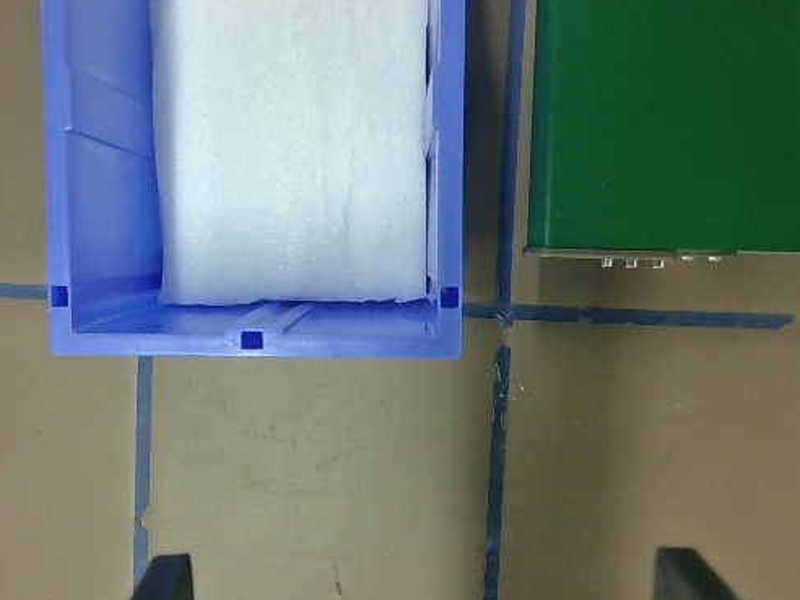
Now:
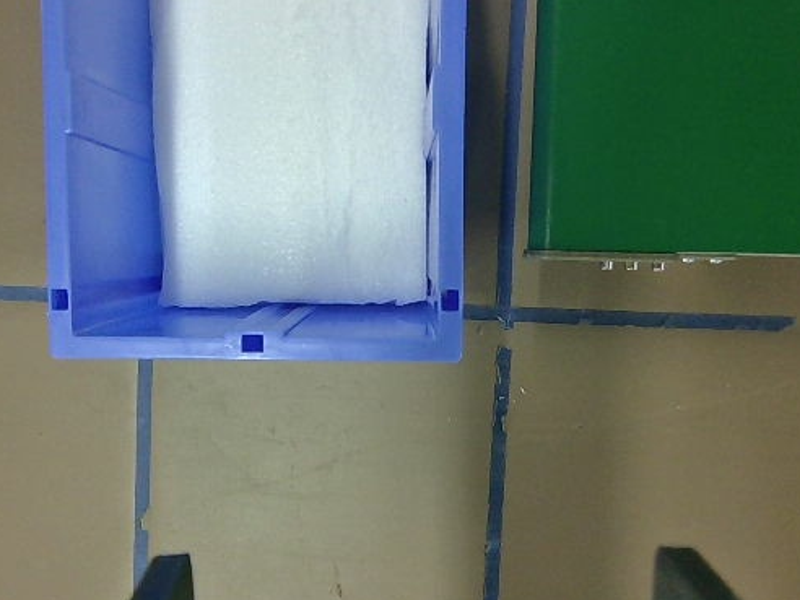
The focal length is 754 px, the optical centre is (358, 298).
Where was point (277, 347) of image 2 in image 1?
[276, 344]
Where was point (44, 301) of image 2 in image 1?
[44, 299]
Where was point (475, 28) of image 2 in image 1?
[475, 26]
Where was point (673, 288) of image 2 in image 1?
[672, 286]
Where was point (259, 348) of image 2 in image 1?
[258, 345]
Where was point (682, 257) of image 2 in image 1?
[681, 255]
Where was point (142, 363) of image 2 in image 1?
[142, 360]
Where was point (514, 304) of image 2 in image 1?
[513, 302]
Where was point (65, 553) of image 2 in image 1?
[65, 551]
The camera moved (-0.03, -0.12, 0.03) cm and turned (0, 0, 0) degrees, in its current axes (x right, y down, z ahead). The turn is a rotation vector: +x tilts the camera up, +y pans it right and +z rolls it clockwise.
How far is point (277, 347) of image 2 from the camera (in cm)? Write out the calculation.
Match in image 1: (276, 344)
Lens distortion: small
Without the rotation = (276, 344) rotated by (0, 0, 0) degrees = (276, 344)
Shift in y = 344 - 347 = -3 px, too small to triangulate
Depth by eye ≈ 35.7 cm
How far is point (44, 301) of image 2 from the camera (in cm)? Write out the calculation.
Match in image 1: (44, 299)
Lens distortion: small
Without the rotation = (44, 299) rotated by (0, 0, 0) degrees = (44, 299)
Shift in y = 299 - 301 = -2 px, too small to triangulate
Depth by eye ≈ 50.9 cm
